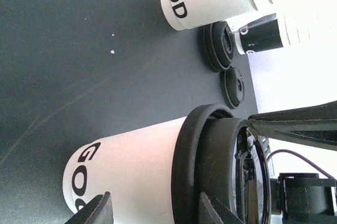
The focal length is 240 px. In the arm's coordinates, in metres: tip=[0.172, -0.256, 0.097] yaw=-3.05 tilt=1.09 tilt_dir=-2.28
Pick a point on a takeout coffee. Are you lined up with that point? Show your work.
Takeout coffee: at (135, 185)
Where the gripper would land if lowered straight down: (155, 207)
Error right in the picture ~ 0.008 m (measured in the arm's xy plane; from this camera angle, the point appears left of the landing spot)
Error up in the picture ~ 0.008 m
Picture right, in the arm's axes = (cos(yaw), sin(yaw)) = (cos(-3.05), sin(-3.05)) = (-0.996, -0.091)
Picture up, in the arm's axes = (-sin(yaw), cos(yaw)) = (0.091, -0.996)
Move = error right * picture right + error up * picture up = 0.008 * (-0.996, -0.091) + 0.008 * (0.091, -0.996) = (-0.007, -0.009) m
Goal = tip + move = (0.172, -0.256) + (-0.007, -0.009) = (0.165, -0.265) m
Distance to move = sqrt((-0.007)**2 + (-0.009)**2) = 0.011 m
Lined up (within 0.02 m)? 0.011 < 0.02, so yes
